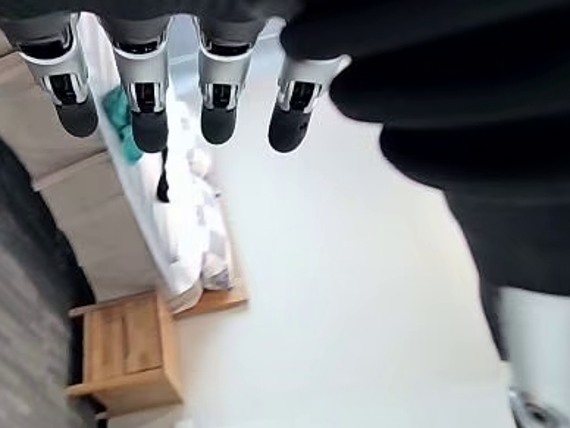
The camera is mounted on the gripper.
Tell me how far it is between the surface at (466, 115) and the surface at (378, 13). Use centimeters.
2.0 cm

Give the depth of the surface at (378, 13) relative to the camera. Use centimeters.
6.4 cm

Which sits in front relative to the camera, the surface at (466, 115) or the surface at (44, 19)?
The surface at (466, 115)

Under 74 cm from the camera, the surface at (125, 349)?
No

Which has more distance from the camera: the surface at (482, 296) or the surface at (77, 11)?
The surface at (482, 296)

